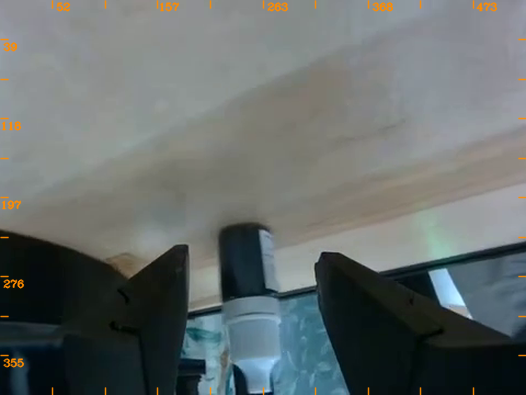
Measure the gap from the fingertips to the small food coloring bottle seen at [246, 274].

About 1.1 centimeters.

